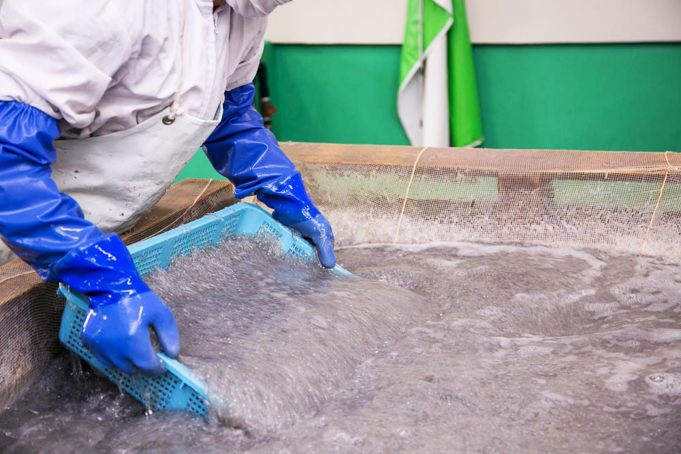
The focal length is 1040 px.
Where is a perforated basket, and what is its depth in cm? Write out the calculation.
Pixel: (161, 256)
Edge pixels: (114, 381), (255, 207)
Size in the image = √((255 − 114)² + (381 − 207)²) = 224 px
Actual size ≈ 43.9 cm
Distance = focal length × actual size / size in the image = 1040 × 43.9 / 224 = 203.8 cm
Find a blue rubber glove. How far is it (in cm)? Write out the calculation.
Pixel: (265, 171)
Edge pixels: (225, 92), (334, 265)
Size in the image = √((334 − 225)² + (265 − 92)²) = 204 px
Actual size ≈ 45.9 cm
Distance = focal length × actual size / size in the image = 1040 × 45.9 / 204 = 234.0 cm
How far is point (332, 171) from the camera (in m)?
2.699
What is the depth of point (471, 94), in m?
3.308
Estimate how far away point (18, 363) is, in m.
1.927
